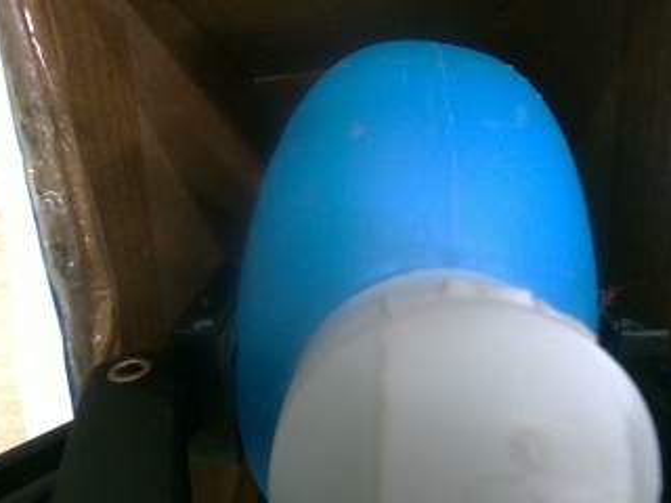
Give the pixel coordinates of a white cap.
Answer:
(462, 401)

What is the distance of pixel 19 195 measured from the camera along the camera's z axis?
23.7cm

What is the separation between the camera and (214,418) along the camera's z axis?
0.088m

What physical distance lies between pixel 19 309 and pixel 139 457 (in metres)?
0.235

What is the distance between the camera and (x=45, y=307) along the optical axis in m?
0.246

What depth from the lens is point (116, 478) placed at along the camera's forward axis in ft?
0.201

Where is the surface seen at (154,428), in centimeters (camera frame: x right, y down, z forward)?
(-2.7, 2.7, 6.9)

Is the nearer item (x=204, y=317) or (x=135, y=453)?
(x=135, y=453)

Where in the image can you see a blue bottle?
(420,200)

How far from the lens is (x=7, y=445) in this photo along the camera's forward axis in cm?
26.7

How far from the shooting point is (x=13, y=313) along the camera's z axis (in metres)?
0.253

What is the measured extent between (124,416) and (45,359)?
22.4 cm

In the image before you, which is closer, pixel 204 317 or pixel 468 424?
pixel 468 424

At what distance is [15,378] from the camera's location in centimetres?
26.0

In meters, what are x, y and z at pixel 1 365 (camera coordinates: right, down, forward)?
(-0.187, 0.064, 0.259)

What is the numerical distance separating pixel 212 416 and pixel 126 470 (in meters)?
0.026

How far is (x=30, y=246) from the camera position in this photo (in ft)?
0.786

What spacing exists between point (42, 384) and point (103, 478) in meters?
0.239
